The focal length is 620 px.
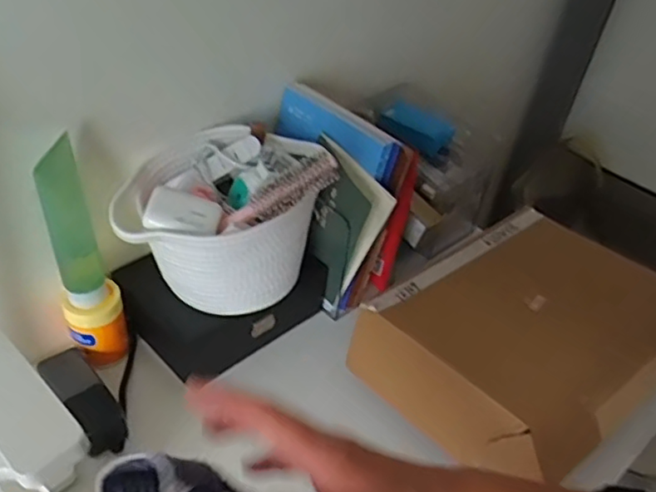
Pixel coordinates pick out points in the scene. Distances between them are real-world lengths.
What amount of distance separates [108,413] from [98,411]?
12 millimetres

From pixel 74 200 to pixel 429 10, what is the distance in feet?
3.907

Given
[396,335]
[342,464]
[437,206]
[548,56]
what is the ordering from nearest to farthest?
[342,464], [396,335], [437,206], [548,56]

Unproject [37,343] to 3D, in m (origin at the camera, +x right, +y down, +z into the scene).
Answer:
(-0.375, 0.126, 0.767)

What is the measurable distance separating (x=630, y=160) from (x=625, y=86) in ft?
0.546

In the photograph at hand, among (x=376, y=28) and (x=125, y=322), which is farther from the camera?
(x=376, y=28)

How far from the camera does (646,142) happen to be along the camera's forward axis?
149.6cm

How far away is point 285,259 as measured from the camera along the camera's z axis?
2.440 ft

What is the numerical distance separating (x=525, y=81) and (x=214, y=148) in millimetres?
1110

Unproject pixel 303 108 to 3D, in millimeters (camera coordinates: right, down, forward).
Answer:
(-35, -181, 851)

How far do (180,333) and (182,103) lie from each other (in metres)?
0.291

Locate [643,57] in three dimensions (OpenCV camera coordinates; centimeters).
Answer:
(67.6, -40.0, 143.6)

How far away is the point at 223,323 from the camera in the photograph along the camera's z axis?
2.560ft

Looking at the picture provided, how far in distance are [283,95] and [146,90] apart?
20.0 centimetres

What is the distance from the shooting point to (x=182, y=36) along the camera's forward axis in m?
0.768

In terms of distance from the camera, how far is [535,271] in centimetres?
90.0

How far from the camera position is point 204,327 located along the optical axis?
2.566ft

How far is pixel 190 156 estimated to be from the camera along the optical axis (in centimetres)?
79.8

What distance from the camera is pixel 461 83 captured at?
5.575ft

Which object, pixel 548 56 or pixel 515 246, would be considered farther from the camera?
pixel 548 56

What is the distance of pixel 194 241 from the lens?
658mm

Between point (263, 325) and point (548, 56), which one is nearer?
point (263, 325)

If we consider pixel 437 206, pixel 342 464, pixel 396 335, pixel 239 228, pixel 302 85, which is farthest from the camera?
pixel 437 206
